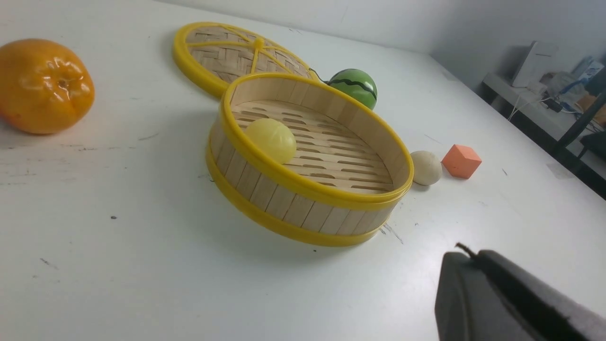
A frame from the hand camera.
For the orange-red block @ (x=461, y=161), the width is 0.047 metres.
